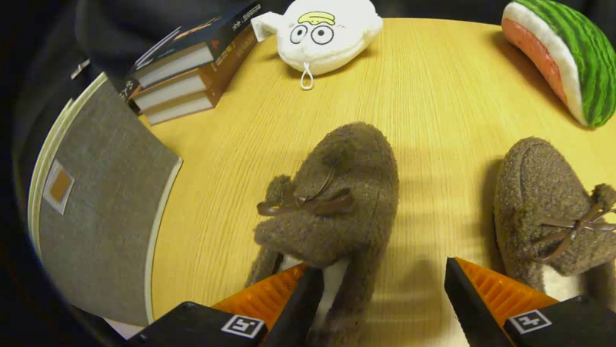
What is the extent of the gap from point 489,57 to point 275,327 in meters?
0.456

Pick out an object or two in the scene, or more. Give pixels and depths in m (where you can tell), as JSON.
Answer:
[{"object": "grey fabric-covered storage box", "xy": [98, 208]}, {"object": "pale wood-grain table", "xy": [425, 100], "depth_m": 0.273}, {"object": "plush watermelon slice", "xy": [567, 58], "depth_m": 0.145}]

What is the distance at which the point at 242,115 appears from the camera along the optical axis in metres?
0.348

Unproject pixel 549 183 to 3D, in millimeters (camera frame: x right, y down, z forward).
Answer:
(167, 11, 118)

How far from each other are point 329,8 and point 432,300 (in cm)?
40.7

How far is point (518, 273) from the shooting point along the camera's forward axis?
0.362 feet

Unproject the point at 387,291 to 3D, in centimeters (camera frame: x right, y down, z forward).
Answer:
(5.6, 10.9, 17.5)

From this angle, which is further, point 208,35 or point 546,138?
point 208,35

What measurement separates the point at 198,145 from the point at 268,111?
115 mm

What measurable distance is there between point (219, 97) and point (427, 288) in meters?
0.413

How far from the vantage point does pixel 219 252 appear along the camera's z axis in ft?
0.775

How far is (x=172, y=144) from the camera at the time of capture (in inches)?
14.14

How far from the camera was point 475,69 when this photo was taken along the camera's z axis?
27.7 cm

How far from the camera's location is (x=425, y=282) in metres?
0.168

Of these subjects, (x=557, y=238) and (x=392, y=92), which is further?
(x=392, y=92)

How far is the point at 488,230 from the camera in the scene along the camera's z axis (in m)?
0.169

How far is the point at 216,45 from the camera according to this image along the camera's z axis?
30.3 cm

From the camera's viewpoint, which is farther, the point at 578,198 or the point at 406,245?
the point at 406,245
